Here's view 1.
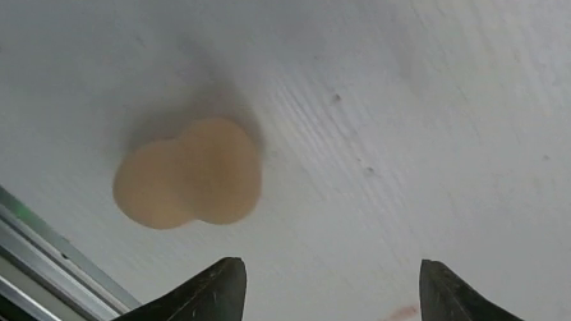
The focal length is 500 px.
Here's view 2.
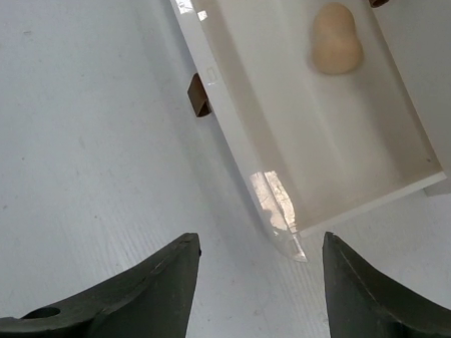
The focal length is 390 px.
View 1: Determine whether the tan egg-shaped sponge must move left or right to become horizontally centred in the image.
right
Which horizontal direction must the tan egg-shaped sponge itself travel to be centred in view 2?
left
